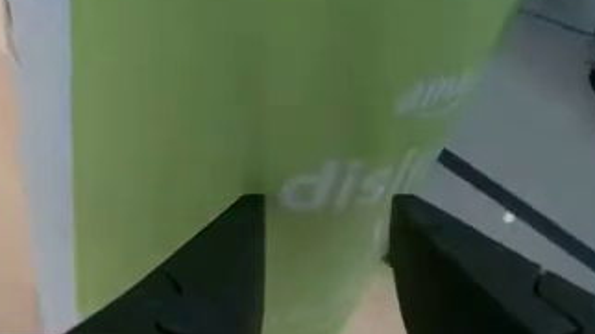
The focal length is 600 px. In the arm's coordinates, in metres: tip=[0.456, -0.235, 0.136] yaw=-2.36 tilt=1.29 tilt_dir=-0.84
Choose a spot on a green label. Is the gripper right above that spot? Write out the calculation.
Green label: at (322, 131)
Going straight down, the gripper lands at: (326, 216)
Error right in the picture ≈ -0.004 m
Error up in the picture ≈ 0.001 m
Picture right, in the arm's axes = (cos(yaw), sin(yaw)) = (cos(-2.36), sin(-2.36)) = (-0.710, -0.704)
Picture up, in the arm's axes = (-sin(yaw), cos(yaw)) = (0.704, -0.710)
Move = error right * picture right + error up * picture up = -0.004 * (-0.710, -0.704) + 0.001 * (0.704, -0.710) = (0.004, 0.002) m
Goal = tip + move = (0.456, -0.235) + (0.004, 0.002) = (0.460, -0.233) m
Length of the move = sqrt(0.004^2 + 0.002^2) = 0.004 m
Lined up (within 0.02 m)? 0.004 < 0.02, so yes
